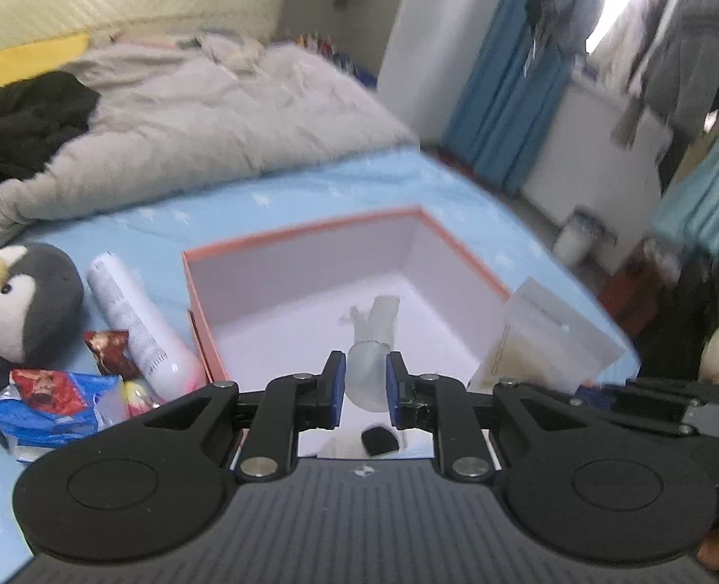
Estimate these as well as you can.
Q: Which object has the greater depth, pixel <411, 16> or pixel <548, 205>?
A: Pixel <548, 205>
Q: Can you estimate how far pixel <552, 517> is from pixel <442, 7> in m? A rough figure will do.
A: 2.1 m
Q: What depth would a depth sensor at the camera report for pixel <371, 91> in m? A rough figure will do.
A: 1.6 m
Q: Tell me if pixel <442, 7> is nearer to the camera than 3 m.
A: Yes
Q: I need the actual distance from pixel <343, 170> to pixel <645, 162>, not the on-screen one. Give it in m. A rough figure will do.
A: 1.8 m
Q: Camera-to-pixel <343, 170> range in m? A rough figure will do.
A: 0.7 m
Q: From where this photo was taken, how far away is pixel <645, 162> in m? A rough figure will do.
A: 1.4 m
